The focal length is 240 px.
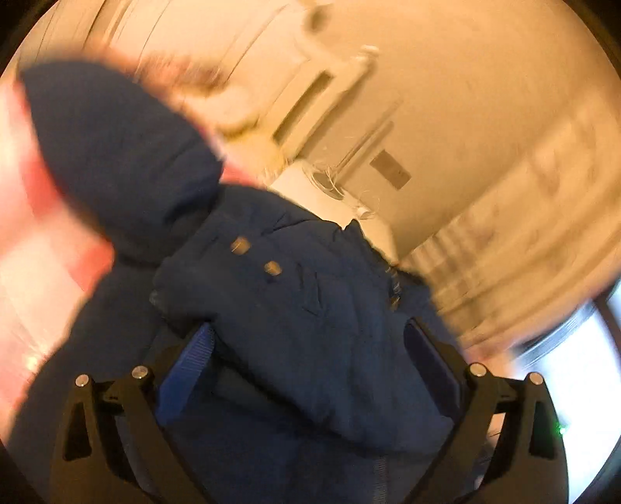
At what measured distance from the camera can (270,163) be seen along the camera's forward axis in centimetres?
76.4

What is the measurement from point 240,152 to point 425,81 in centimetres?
74.8

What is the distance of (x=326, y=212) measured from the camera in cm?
78.3

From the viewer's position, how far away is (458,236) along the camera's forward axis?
2.435 feet

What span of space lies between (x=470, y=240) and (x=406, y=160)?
0.411m

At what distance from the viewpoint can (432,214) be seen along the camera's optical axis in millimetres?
980

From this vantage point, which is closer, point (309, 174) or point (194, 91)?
point (194, 91)

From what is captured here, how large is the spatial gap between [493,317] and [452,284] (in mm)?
242

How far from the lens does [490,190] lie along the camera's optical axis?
2.436 ft

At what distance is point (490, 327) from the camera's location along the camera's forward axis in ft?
1.653

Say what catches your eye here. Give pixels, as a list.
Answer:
- navy quilted jacket (295, 310)

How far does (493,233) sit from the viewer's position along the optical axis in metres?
0.655

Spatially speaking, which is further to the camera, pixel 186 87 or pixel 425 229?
pixel 425 229

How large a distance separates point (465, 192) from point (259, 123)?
0.929m

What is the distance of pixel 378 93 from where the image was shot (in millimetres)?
727

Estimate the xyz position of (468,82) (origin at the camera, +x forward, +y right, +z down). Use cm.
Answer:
(60.6, 63.9, -69.4)

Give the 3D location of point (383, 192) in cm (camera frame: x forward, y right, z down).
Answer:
(96.4, 31.7, -27.0)
